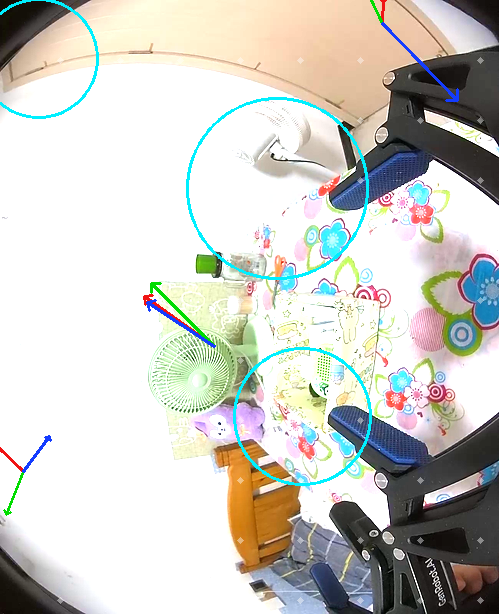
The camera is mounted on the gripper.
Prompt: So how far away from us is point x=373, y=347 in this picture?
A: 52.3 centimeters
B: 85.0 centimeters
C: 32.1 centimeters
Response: C

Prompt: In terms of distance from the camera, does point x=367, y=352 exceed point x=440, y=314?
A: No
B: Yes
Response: B

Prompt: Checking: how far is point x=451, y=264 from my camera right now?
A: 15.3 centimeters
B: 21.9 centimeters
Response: B

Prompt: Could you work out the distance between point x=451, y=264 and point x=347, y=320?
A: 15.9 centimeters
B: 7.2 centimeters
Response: A

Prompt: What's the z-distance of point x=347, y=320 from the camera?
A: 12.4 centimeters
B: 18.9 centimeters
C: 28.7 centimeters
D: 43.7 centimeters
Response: C

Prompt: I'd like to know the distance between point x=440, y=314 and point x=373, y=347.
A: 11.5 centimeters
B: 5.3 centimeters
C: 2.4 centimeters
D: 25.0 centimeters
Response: A

